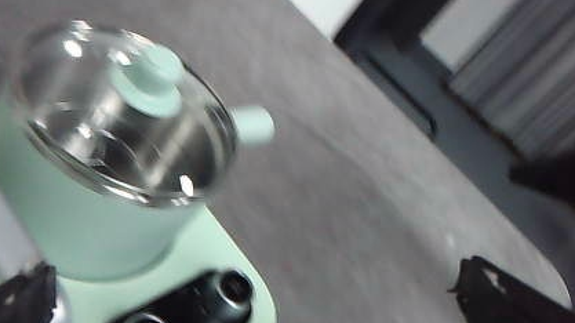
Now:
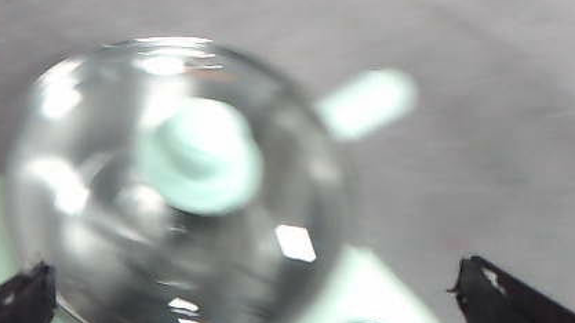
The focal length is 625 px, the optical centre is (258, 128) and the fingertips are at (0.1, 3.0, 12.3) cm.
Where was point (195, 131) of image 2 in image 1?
[157, 59]
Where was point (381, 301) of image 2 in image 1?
[231, 258]
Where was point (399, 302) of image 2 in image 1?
[243, 262]
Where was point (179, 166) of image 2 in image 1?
[138, 84]
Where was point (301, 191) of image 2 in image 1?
[201, 140]
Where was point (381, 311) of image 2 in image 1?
[230, 264]
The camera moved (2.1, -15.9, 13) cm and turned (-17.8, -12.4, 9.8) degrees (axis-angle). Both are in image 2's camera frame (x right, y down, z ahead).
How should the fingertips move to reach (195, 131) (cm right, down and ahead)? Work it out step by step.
In image 1: (157, 59)
Lens distortion: small
Corrected for the turn = (157, 59) rotated by (17.8, 12.4, -9.8) degrees = (262, -140)
Parallax in y = -140 - 131 = -271 px
Pixels from centre = -140 - 128 = -268 px
Depth = (focal length * move down - pixels from centre * move ahead) / parallax = (625 * (-15.9) - (-268) * 13) / (-271) = (-9937.5 - (-3484)) / (-271) = -6453.5 / (-271) = 23.8 cm
Right of the camera = (x - centre x) * depth / focal length = (195 - 258) * 23.8 / 625 = -2.4 cm
Down from the camera = (y - centre y) * depth / focal length = (131 - 128) * 23.8 / 625 = 0.1 cm
From the fingertips = (right, down, depth) - fingertips = (-2.4, 0.1, 23.8) - (0.1, 3.0, 12.3) = (-2.5, -2.9, 11.5) cm
Is that point where the fingertips would close? no
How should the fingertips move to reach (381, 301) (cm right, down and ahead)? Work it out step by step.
In image 1: (231, 258)
Lens distortion: small
Corrected for the turn = (231, 258) rotated by (17.8, 12.4, -9.8) degrees = (373, 53)
Parallax in y = 53 - 301 = -248 px
Pixels from centre = 53 - 128 = -75 px
Depth = (focal length * move down - pixels from centre * move ahead) / parallax = (625 * (-15.9) - (-75) * 13) / (-248) = (-9937.5 - (-975)) / (-248) = -8962.5 / (-248) = 36.1 cm
Right of the camera = (x - centre x) * depth / focal length = (381 - 258) * 36.1 / 625 = 7.1 cm
Down from the camera = (y - centre y) * depth / focal length = (301 - 128) * 36.1 / 625 = 10.0 cm
From the fingertips = (right, down, depth) - fingertips = (7.1, 10.0, 36.1) - (0.1, 3.0, 12.3) = (7.0, 7.0, 23.8) cm
Is that point where the fingertips would close? no
